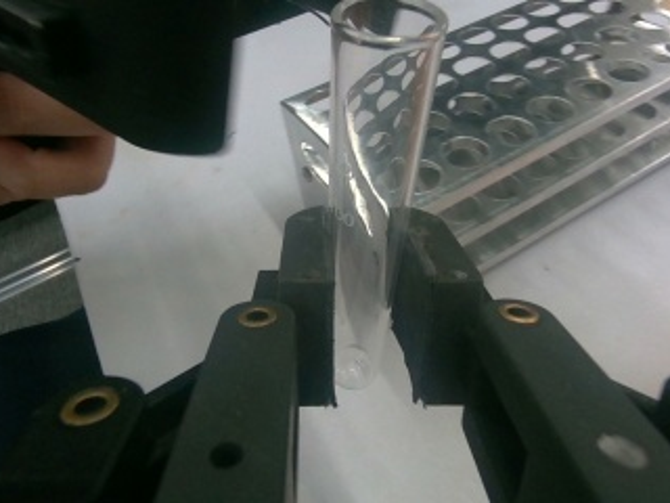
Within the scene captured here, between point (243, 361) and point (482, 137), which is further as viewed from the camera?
point (482, 137)

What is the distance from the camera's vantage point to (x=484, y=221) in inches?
7.71

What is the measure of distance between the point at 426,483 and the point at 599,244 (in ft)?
0.493

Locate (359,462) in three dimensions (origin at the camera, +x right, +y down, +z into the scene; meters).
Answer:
(0.009, 0.083, 0.180)

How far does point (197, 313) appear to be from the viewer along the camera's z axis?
236mm

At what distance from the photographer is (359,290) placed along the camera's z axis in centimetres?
9.2

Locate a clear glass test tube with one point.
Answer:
(371, 158)

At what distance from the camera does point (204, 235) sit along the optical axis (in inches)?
10.73

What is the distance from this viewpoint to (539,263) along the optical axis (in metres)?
0.231

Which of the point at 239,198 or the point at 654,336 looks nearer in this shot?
the point at 654,336

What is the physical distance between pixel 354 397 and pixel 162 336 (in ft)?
0.340

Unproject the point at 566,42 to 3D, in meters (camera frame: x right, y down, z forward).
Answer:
(0.114, -0.103, 0.225)

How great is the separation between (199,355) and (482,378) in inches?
6.79

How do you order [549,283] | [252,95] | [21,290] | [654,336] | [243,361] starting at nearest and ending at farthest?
[243,361] → [654,336] → [549,283] → [252,95] → [21,290]

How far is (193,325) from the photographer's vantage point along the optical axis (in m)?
0.232

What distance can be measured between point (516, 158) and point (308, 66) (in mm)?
266

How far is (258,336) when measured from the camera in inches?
2.67

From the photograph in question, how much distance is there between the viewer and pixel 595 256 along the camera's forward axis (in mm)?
230
